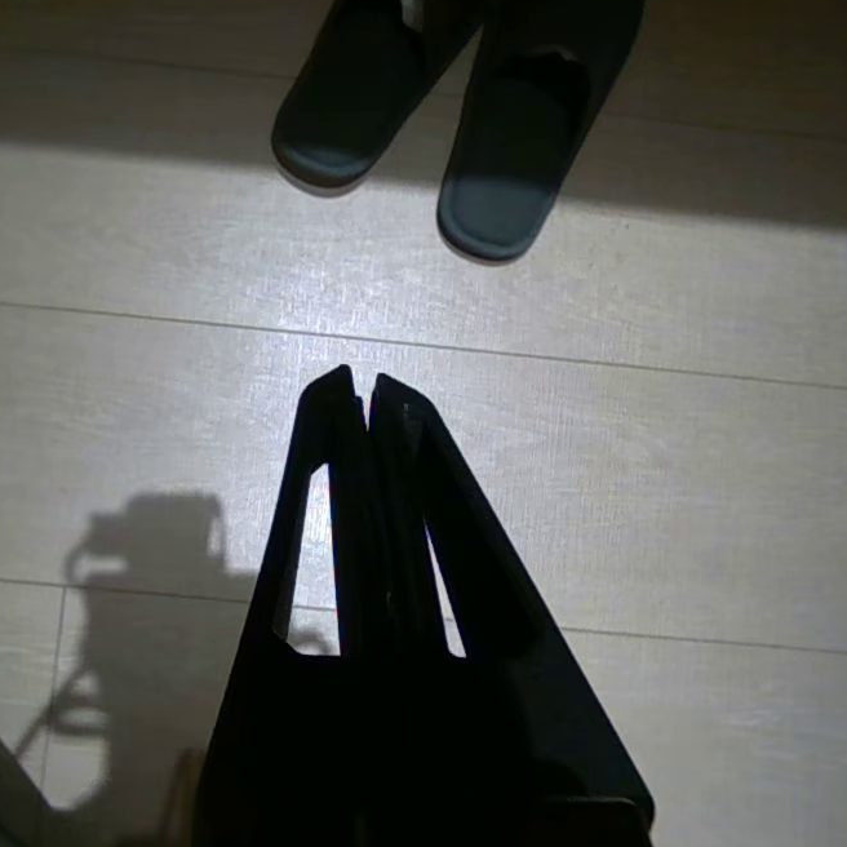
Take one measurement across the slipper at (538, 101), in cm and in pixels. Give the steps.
Real size ≈ 9.6 cm
Opposite edges: (475, 69), (590, 127)
Size in pixels = √((590 − 475)² + (127 − 69)²) = 129 px
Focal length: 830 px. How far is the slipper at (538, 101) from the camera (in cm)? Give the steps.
Depth = focal length × real size ÷ size in pixels = 830 × 9.6 ÷ 129 = 61.8 cm
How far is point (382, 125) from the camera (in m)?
0.61
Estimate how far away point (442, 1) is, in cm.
60.5
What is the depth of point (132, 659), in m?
0.58
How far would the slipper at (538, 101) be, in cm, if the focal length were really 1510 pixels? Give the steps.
Depth = focal length × real size ÷ size in pixels = 1510 × 9.6 ÷ 129 = 112.4 cm
